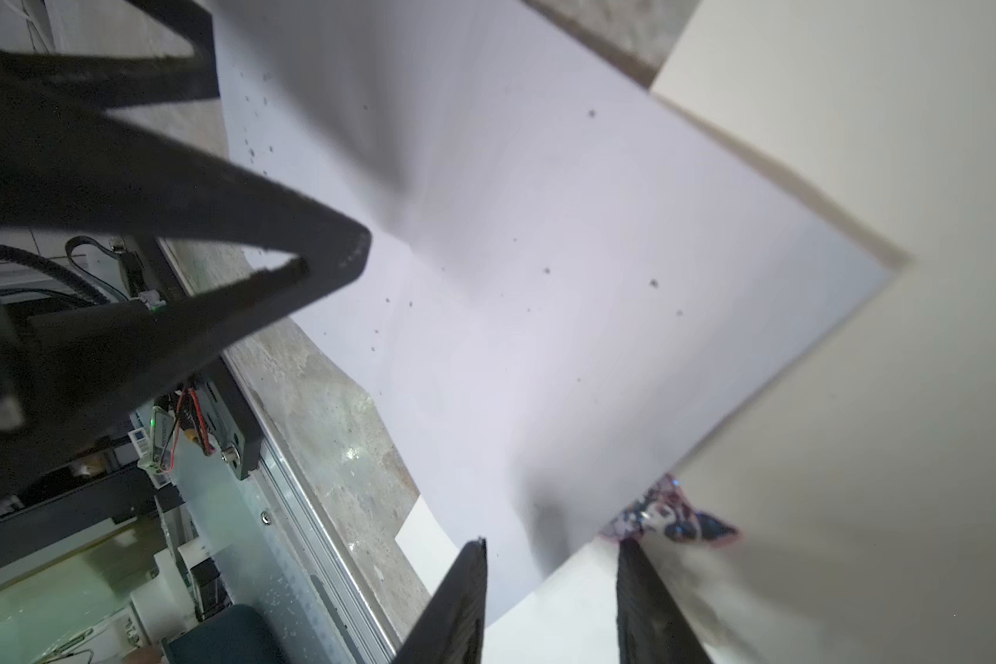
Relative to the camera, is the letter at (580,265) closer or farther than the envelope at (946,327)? farther
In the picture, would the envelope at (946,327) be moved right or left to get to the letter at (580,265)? left
